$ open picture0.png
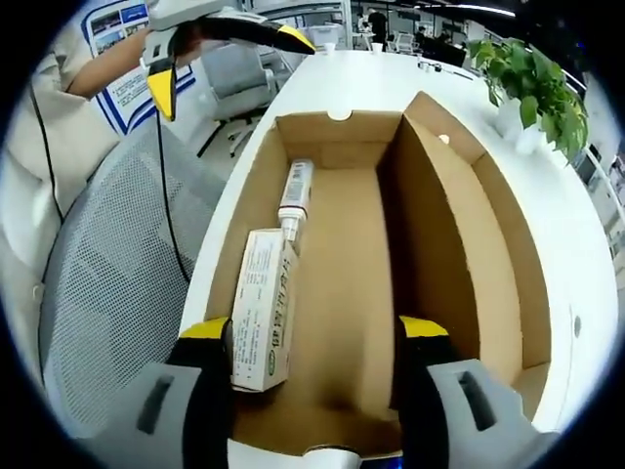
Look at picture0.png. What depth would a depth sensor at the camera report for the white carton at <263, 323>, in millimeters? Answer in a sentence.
The range from the camera to the white carton at <263, 323> is 118 millimeters.
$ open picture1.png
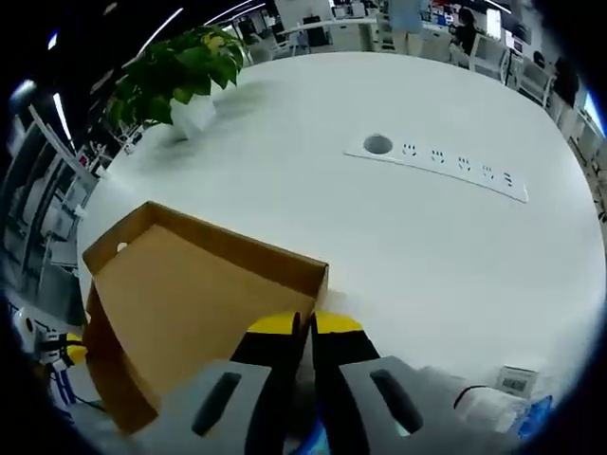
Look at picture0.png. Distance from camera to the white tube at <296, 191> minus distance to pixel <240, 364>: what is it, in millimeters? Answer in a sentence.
Along the depth axis, the white tube at <296, 191> lies beyond pixel <240, 364> by 118 millimeters.
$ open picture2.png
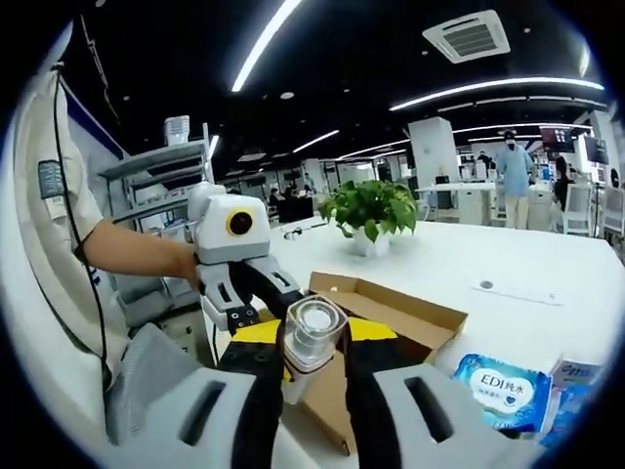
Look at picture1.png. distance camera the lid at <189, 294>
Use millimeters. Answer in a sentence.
The lid at <189, 294> appears at a camera distance of 172 millimeters.
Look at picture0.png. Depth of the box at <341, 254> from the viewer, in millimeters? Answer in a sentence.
The box at <341, 254> is at a depth of 205 millimeters.
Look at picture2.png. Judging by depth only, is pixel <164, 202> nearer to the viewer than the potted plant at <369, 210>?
no
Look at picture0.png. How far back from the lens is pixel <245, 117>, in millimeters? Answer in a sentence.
From the lens, pixel <245, 117> is about 1605 millimeters away.
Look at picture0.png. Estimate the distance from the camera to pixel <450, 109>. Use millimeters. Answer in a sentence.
Seen from the camera, pixel <450, 109> lies at a depth of 386 millimeters.
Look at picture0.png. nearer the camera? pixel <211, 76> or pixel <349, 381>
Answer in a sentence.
The nearer to the camera, of pixel <211, 76> and pixel <349, 381>, is pixel <349, 381>.
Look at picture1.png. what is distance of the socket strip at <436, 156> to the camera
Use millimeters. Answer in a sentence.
The socket strip at <436, 156> is at a depth of 216 millimeters.
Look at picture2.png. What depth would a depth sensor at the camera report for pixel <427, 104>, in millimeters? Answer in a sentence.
The camera sees pixel <427, 104> at a depth of 3733 millimeters.
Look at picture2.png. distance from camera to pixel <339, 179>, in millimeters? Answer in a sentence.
The depth at pixel <339, 179> is 5992 millimeters.
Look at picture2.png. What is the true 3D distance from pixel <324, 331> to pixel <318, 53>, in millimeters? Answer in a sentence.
Pixel <318, 53> lies at a distance from pixel <324, 331> of about 2906 millimeters.
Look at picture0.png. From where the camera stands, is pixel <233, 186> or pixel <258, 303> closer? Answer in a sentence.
Of pixel <233, 186> and pixel <258, 303>, the shallower in depth is pixel <258, 303>.
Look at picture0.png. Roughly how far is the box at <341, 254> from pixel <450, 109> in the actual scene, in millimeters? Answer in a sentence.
From the box at <341, 254> to pixel <450, 109> it is 510 millimeters.
